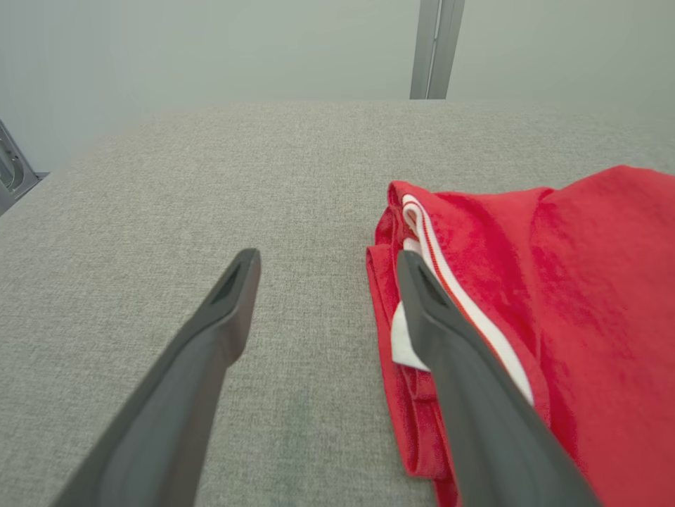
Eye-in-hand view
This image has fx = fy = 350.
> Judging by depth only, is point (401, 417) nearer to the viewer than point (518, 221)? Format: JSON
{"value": true}
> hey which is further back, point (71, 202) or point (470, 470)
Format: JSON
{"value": "point (71, 202)"}
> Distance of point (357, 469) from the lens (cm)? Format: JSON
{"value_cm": 13.4}
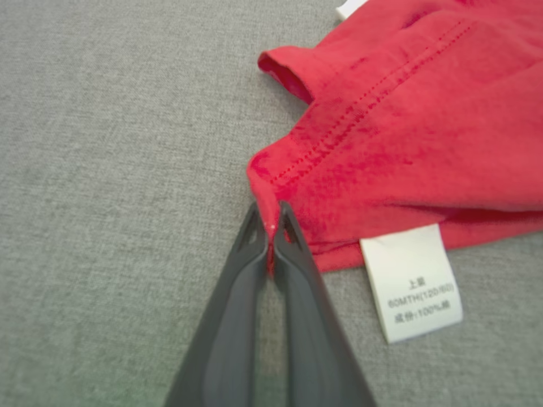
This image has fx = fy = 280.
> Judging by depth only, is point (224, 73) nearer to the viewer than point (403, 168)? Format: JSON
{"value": false}
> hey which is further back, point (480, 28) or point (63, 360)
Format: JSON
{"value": "point (480, 28)"}
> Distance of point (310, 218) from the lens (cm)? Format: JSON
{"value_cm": 9.7}
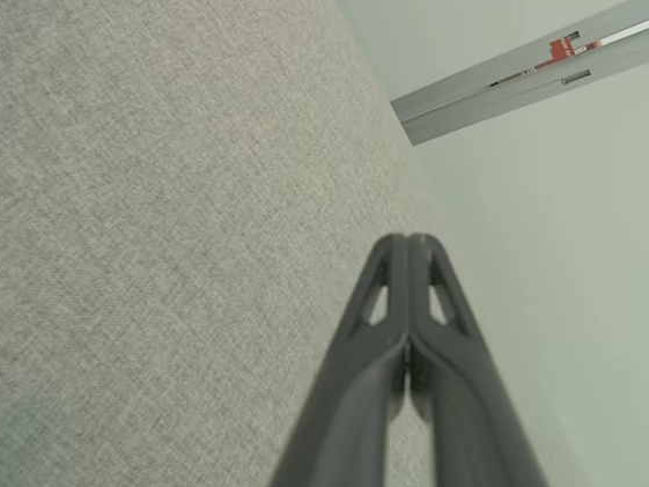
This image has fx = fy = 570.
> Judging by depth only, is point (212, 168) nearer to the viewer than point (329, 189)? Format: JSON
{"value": true}
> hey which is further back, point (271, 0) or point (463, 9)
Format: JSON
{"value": "point (463, 9)"}
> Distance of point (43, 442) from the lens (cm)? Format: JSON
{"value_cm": 15.4}
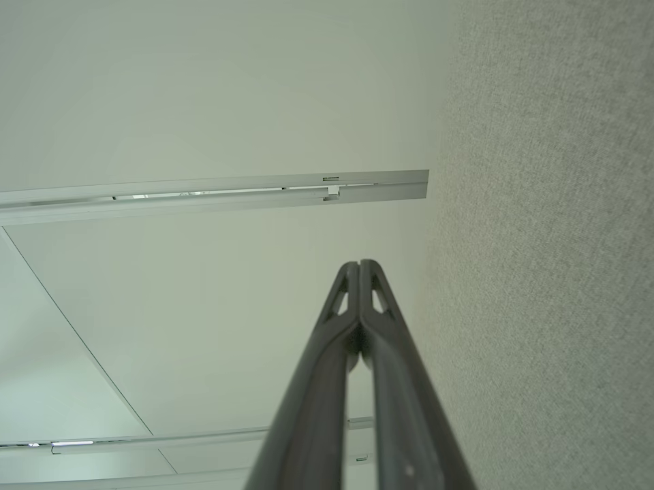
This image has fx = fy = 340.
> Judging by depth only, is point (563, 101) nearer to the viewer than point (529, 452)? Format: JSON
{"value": true}
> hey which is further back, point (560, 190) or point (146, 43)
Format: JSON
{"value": "point (146, 43)"}
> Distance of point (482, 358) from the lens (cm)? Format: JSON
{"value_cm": 28.6}
